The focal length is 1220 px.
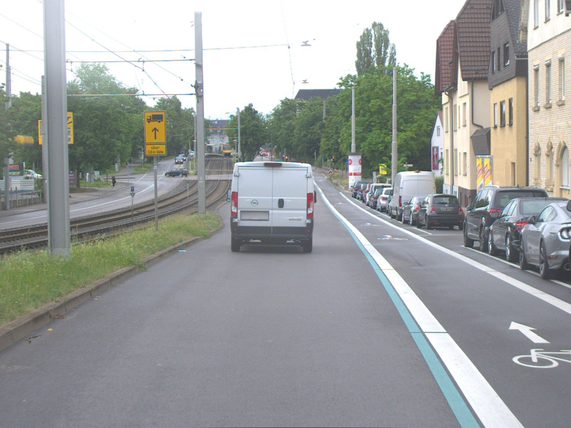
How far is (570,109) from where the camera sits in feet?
154

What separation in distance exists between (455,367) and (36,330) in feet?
14.8

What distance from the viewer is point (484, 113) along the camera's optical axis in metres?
76.2

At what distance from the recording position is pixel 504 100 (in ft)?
214

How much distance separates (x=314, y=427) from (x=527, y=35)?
48.0 metres

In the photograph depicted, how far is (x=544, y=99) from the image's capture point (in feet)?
172

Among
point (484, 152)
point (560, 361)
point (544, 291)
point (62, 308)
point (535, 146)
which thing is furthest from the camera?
point (484, 152)

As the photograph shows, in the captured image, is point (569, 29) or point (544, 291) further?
point (569, 29)

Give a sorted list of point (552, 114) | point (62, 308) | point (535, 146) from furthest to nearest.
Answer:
1. point (535, 146)
2. point (552, 114)
3. point (62, 308)

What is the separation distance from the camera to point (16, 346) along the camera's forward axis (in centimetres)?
1164

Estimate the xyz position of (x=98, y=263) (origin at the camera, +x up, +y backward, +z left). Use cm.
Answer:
(-80, -1977, 302)

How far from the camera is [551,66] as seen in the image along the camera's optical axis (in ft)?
166

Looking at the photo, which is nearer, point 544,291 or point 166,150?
point 544,291

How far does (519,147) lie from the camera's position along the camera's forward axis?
59.6m

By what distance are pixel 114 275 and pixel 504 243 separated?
1305 centimetres

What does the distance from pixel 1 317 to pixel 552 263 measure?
1202 cm

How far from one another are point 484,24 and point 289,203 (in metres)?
51.6

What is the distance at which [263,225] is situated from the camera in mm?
28926

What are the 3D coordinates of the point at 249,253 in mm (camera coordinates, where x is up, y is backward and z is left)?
(-920, -28890, 853)

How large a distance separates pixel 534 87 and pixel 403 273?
120 ft

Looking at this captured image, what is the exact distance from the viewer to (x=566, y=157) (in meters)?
47.5

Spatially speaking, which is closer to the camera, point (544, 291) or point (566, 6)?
point (544, 291)

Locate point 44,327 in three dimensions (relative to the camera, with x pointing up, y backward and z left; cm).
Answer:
(-120, -1303, 257)
